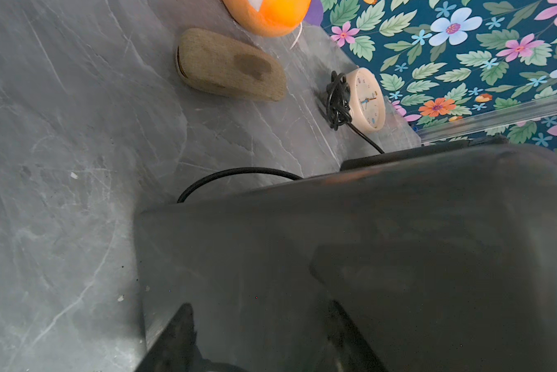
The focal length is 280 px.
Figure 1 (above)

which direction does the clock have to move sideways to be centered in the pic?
Left
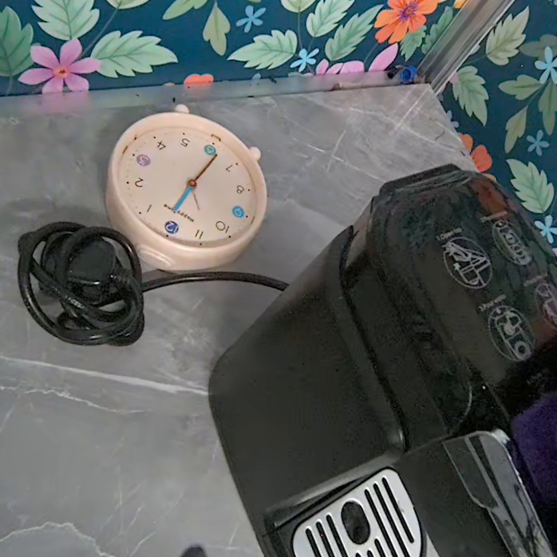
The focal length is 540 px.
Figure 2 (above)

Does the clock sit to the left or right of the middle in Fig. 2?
Left
